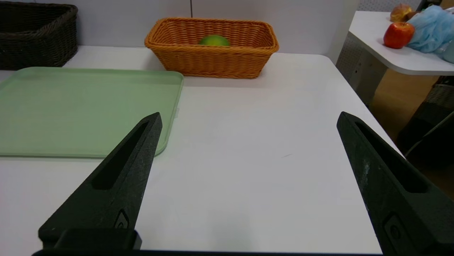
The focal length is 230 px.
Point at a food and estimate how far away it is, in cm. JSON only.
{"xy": [399, 33], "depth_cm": 70.5}
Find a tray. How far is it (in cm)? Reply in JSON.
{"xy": [73, 108], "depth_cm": 44.1}
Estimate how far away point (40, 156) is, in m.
0.353
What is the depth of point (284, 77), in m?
0.575
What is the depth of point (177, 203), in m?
0.308
